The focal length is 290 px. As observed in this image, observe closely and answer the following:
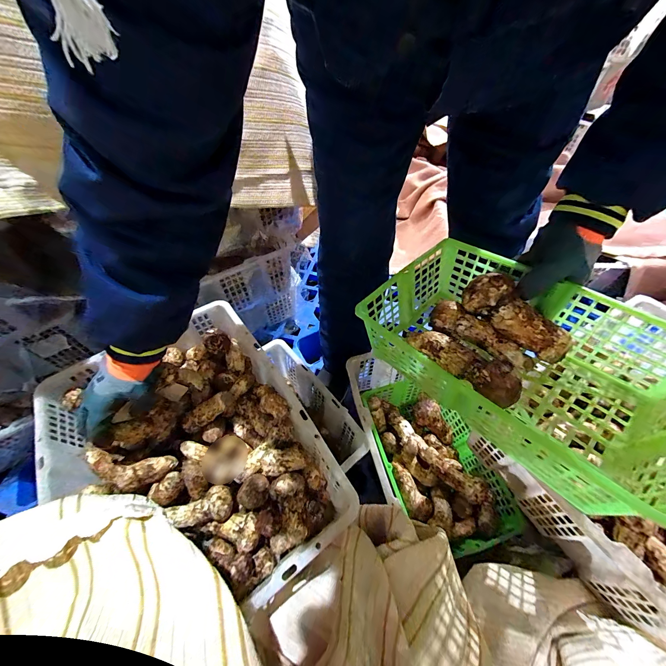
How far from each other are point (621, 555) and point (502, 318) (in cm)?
29.8

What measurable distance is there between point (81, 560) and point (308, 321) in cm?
73.3

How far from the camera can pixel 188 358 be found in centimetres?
58.6

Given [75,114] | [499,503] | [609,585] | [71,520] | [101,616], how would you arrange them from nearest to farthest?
[75,114]
[101,616]
[71,520]
[609,585]
[499,503]

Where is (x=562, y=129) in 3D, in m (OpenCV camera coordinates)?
(0.336, -0.298, 0.418)

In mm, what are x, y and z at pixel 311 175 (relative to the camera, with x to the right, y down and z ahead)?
(-40, -295, 536)

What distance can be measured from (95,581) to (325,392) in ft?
1.440

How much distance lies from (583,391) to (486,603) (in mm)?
316

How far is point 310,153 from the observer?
1.706 ft

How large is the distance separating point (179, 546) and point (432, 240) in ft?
3.394

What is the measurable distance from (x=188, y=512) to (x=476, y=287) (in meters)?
0.528

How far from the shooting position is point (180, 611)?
24.0cm

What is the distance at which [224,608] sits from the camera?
0.242 metres

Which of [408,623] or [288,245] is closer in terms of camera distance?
[408,623]

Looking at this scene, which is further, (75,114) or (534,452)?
(534,452)

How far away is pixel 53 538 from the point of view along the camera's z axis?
0.268 meters

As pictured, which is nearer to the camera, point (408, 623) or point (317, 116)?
point (408, 623)

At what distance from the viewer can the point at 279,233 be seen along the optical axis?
69.4cm

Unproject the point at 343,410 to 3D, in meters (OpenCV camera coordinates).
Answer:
(0.023, 0.167, 0.620)

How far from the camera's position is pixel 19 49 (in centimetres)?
30.9

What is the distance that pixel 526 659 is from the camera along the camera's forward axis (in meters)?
0.352

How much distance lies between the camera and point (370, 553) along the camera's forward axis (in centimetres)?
33.9

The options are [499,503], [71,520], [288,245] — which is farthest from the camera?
[288,245]
